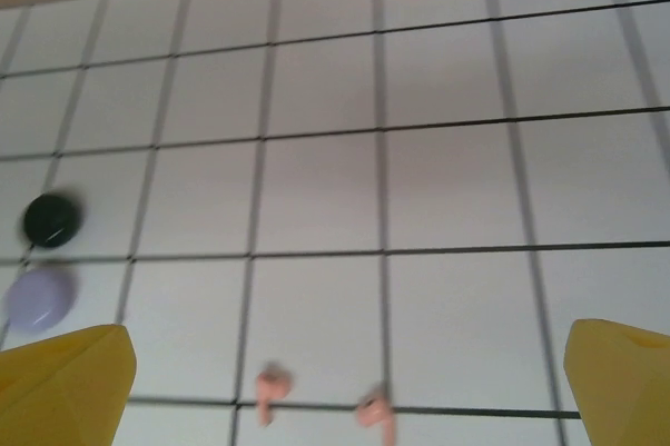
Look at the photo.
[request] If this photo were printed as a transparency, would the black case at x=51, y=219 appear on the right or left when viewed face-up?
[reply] Left
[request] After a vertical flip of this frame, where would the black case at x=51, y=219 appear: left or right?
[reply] Left
